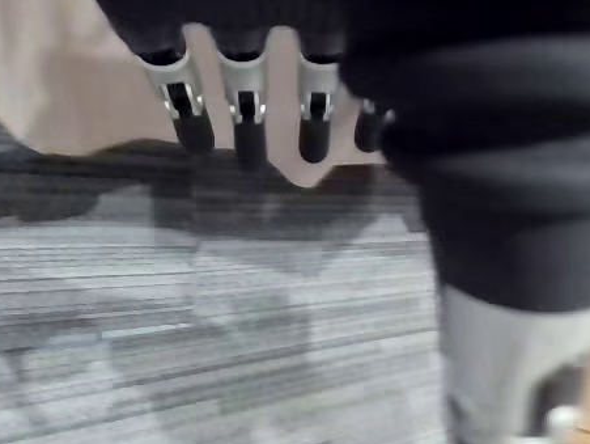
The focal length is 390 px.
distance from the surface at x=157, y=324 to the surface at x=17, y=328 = 15.5 cm
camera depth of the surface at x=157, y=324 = 52.8 cm
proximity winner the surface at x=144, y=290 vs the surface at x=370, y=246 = The surface at x=144, y=290
